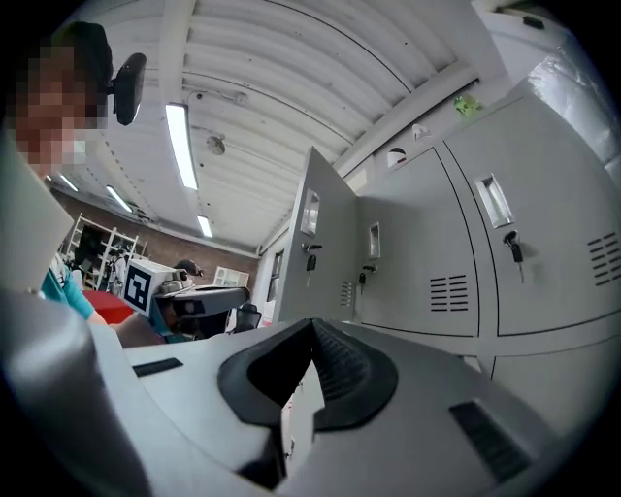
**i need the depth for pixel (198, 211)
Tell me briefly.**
From the viewpoint of this photo, pixel (198, 211) is 9.7 feet away.

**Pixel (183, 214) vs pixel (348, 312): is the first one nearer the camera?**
No

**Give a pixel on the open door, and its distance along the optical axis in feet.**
(325, 248), 1.1 feet

